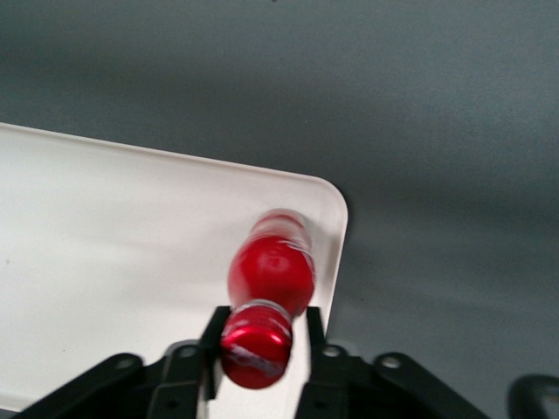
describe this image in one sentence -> A black gripper has its fingers on either side of a shiny red bottle over the corner of a white tray, which sits on a plain grey surface.
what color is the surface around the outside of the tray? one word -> Grey
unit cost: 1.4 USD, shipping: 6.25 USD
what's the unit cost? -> 1.4 USD
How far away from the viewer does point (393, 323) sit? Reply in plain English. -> Roughly 0.311 m from the viewpoint.
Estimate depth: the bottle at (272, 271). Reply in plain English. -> Around 0.177 m.
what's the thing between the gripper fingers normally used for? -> holding a drink
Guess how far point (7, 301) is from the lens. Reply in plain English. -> Looks like 0.320 m.
